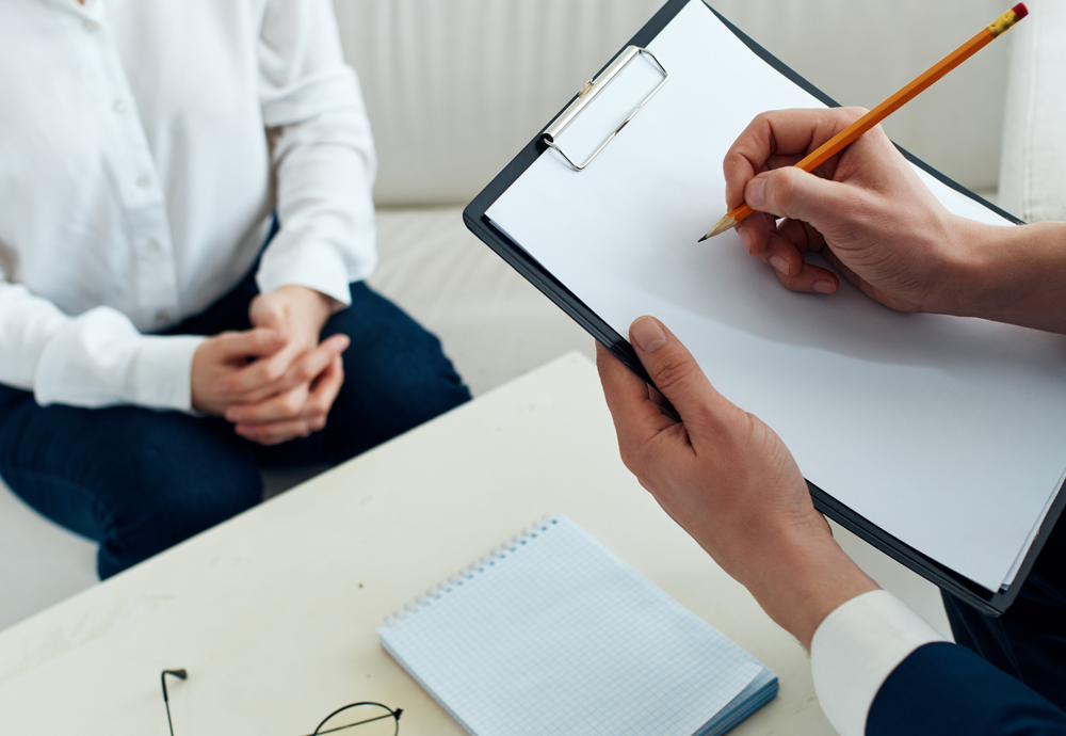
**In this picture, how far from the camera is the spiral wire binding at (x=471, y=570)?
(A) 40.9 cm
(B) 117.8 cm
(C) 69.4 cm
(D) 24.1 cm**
C

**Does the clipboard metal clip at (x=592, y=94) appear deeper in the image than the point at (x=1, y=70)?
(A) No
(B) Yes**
A

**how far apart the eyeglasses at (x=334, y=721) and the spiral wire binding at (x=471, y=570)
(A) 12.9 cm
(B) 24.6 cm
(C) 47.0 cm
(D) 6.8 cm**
A

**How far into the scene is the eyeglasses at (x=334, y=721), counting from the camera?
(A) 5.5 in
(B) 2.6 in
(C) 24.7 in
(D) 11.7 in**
C

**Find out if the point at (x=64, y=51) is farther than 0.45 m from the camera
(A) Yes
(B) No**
A

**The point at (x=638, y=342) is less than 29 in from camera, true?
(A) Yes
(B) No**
A

